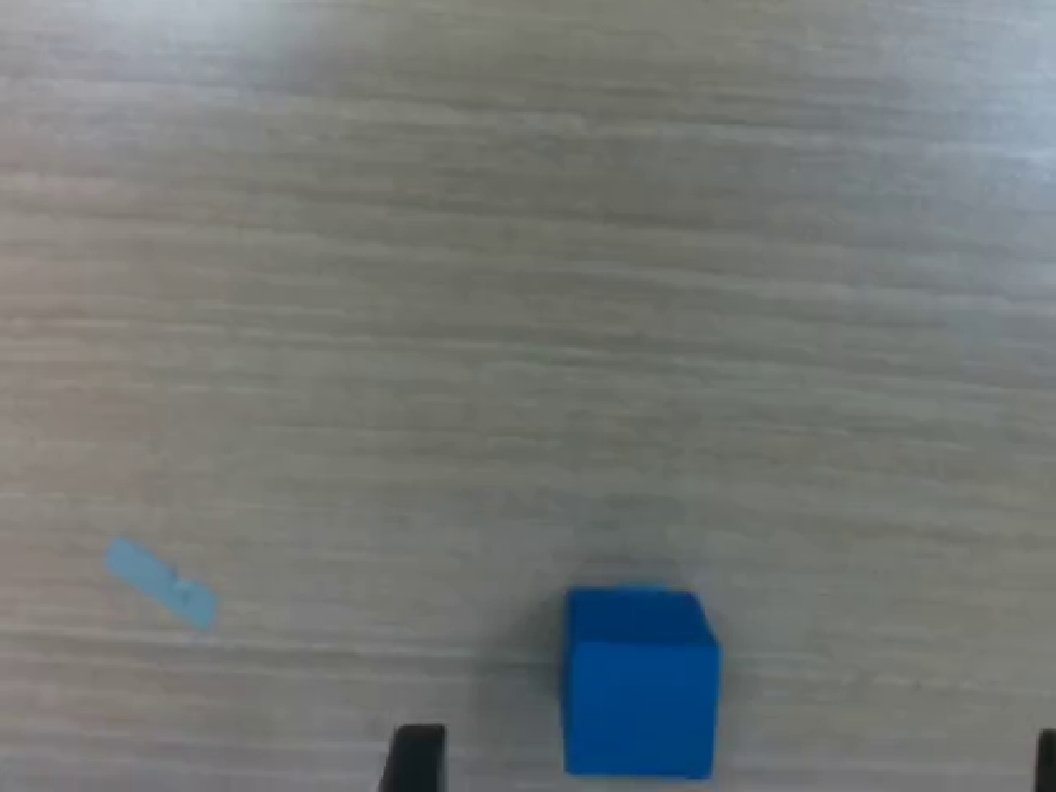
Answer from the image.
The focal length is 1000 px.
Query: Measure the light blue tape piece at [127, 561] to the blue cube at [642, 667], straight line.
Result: ~9.9 cm
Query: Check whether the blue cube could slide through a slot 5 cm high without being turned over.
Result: Yep
